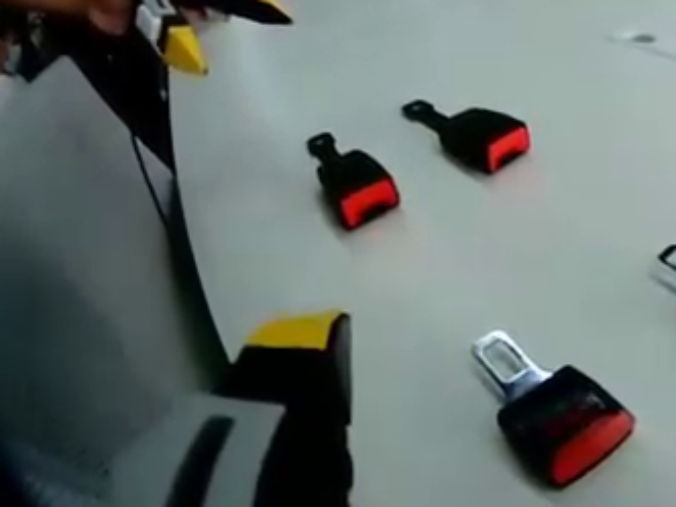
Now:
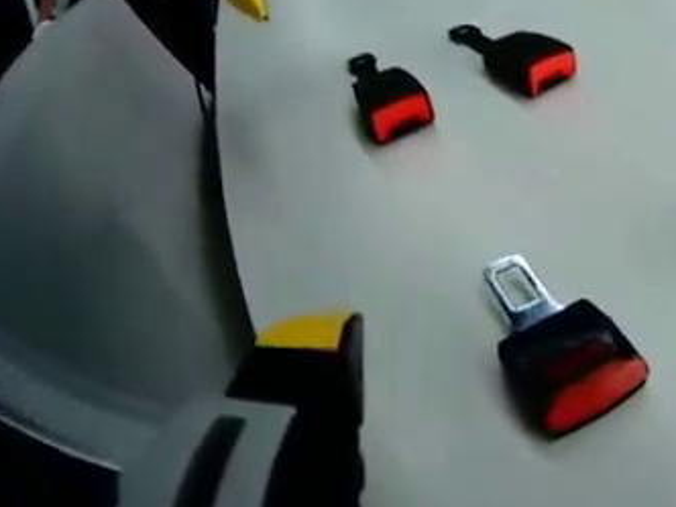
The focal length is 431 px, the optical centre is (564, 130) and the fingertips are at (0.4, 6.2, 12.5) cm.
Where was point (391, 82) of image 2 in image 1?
[354, 165]
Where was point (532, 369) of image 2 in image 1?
[530, 432]
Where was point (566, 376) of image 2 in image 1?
[562, 435]
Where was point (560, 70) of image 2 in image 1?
[516, 146]
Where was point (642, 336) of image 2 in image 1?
[623, 393]
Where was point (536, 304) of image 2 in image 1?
[524, 374]
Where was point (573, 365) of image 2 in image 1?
[566, 424]
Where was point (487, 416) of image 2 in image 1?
[496, 476]
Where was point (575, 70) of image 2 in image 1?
[529, 145]
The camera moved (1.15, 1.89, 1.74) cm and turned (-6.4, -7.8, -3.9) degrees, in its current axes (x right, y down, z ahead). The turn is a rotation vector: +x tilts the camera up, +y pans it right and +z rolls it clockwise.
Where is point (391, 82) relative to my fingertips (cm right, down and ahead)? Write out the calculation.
Match in image 1: (354, 165)
Lens distortion: too large to triangulate
Depth ≈ 30.1 cm
Right of the camera ≈ -12.8 cm
Down from the camera ≈ -3.6 cm
Offset = (right, down, depth) - fingertips = (-12.8, -3.6, 30.1) - (0.4, 6.2, 12.5) = (-13.2, -9.8, 17.6) cm
Between the fingers? no
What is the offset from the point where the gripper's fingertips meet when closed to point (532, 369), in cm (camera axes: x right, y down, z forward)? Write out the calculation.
Match in image 1: (530, 432)
Lens distortion: too large to triangulate
Depth ≈ 14.6 cm
Right of the camera ≈ -1.2 cm
Down from the camera ≈ 9.1 cm
Offset = (right, down, depth) - fingertips = (-1.2, 9.1, 14.6) - (0.4, 6.2, 12.5) = (-1.6, 2.9, 2.1) cm
Between the fingers? no
